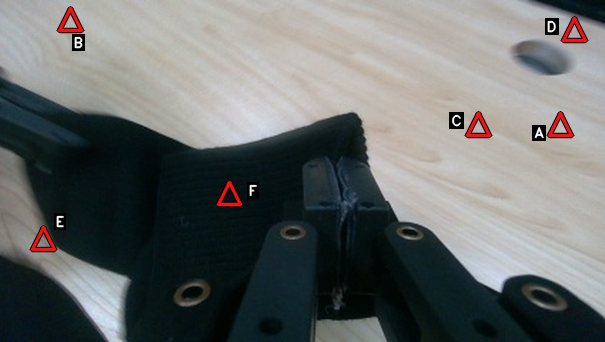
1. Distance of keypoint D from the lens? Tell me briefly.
Approximately 31.1 centimeters.
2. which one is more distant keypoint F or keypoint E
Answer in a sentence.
Keypoint E sits farther back.
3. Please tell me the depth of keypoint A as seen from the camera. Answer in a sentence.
It's roughly 24.5 centimeters from the lens.
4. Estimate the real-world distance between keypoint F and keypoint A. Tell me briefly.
Best guess: 26.3 centimeters.
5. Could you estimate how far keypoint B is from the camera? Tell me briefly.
32.3 centimeters, roughly.
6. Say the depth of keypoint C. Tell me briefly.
Close to 24.5 centimeters.
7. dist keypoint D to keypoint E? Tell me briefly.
49.1 centimeters or so.
